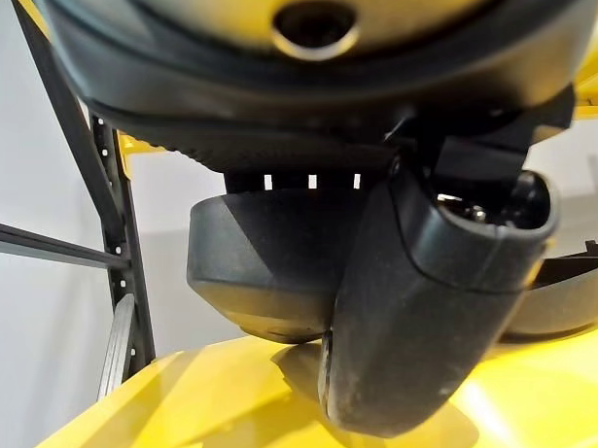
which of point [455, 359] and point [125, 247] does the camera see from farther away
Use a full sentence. Between point [455, 359] and point [125, 247], the more distant from the lens is point [125, 247].
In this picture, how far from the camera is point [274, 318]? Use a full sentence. Point [274, 318] sits 3.7 inches from the camera.
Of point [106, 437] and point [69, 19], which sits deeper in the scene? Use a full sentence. Measured from the camera, the farther of point [106, 437] and point [69, 19] is point [106, 437].
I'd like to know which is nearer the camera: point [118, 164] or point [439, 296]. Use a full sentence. Between point [118, 164] and point [439, 296], the one closer to the camera is point [439, 296].
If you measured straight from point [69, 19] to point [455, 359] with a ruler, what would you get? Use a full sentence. The distance from point [69, 19] to point [455, 359] is 3.8 inches.
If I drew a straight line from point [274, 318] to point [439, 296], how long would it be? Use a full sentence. Point [439, 296] lies at a distance from point [274, 318] of about 2.1 inches.
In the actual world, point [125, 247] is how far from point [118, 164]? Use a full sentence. The distance separating point [125, 247] and point [118, 164] is roughly 6.3 inches.
